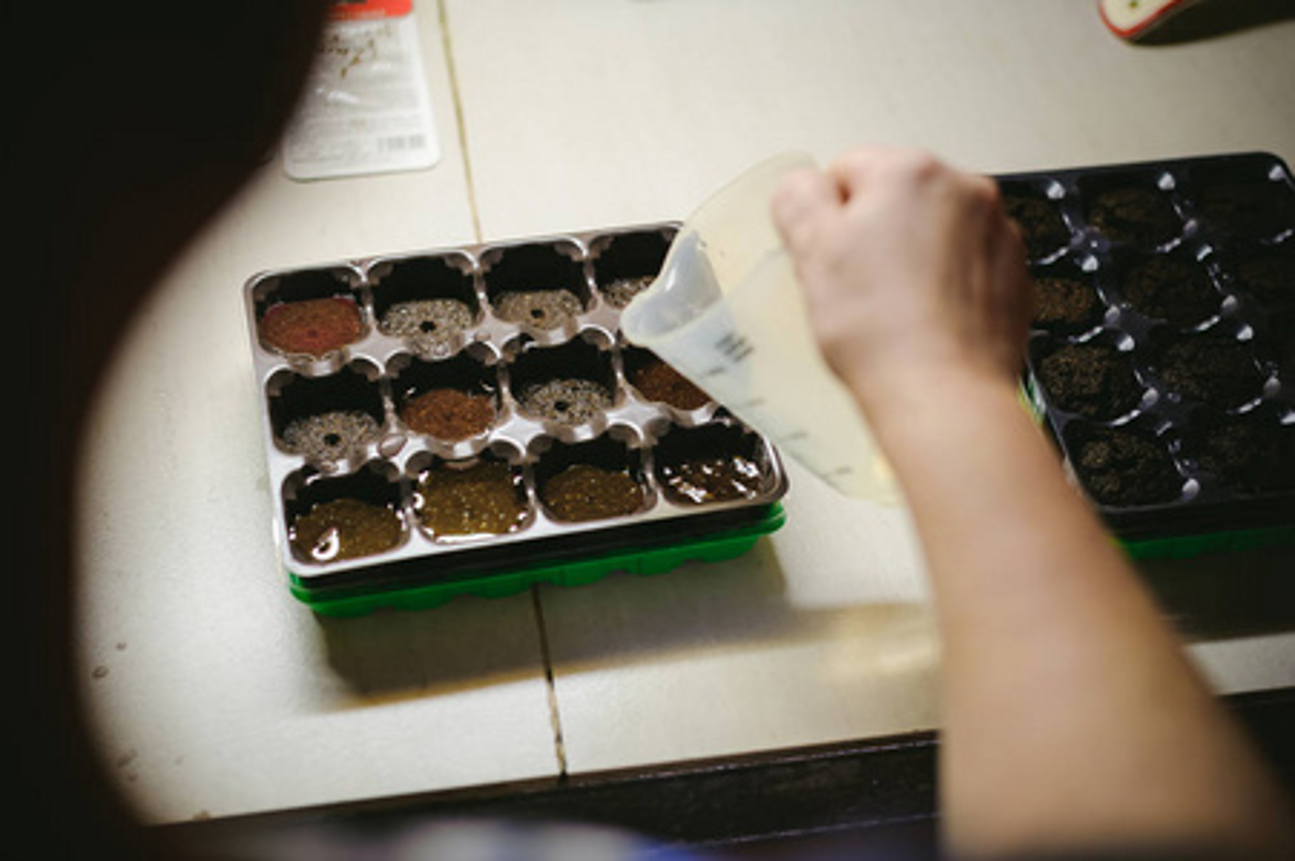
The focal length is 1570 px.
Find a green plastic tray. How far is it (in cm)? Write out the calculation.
Location: (541, 572)
Endpoints: (294, 595), (782, 520)
Apparent span = sqrt((782 - 294)^2 + (595 - 520)^2) = 494 px
Real span ≈ 21.1 cm
Depth = focal length * real span / apparent span = 1570 * 21.1 / 494 = 67.1 cm
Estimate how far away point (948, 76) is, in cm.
88.8
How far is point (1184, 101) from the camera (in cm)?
88.7
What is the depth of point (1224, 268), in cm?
76.9
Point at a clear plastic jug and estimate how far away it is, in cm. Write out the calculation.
Location: (756, 334)
Endpoints: (690, 219), (857, 497)
Apparent span = sqrt((857 - 690)^2 + (497 - 219)^2) = 324 px
Real span ≈ 12.2 cm
Depth = focal length * real span / apparent span = 1570 * 12.2 / 324 = 59.1 cm
